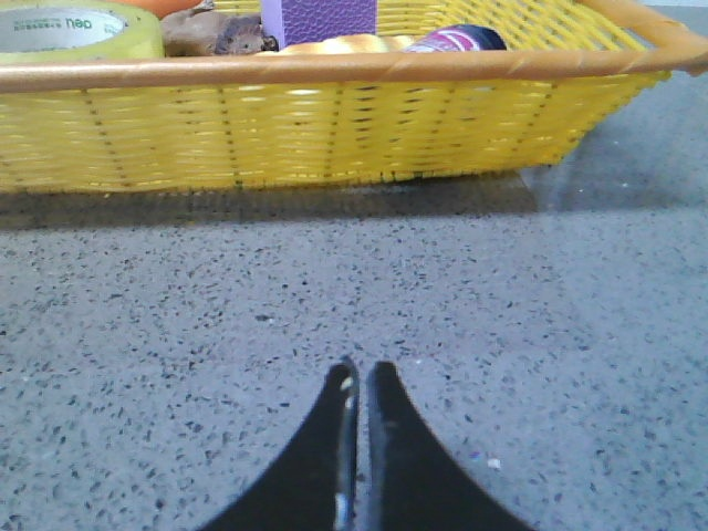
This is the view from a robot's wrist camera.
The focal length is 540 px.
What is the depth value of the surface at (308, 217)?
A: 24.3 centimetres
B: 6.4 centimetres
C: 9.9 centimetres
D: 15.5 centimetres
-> A: 24.3 centimetres
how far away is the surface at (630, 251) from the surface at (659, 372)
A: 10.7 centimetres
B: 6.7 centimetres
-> B: 6.7 centimetres
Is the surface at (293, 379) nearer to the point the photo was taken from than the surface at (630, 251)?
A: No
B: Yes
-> B: Yes
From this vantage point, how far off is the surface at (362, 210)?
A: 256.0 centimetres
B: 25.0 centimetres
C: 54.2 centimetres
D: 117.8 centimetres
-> B: 25.0 centimetres
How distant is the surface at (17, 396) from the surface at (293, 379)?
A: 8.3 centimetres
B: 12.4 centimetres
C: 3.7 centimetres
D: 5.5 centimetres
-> A: 8.3 centimetres
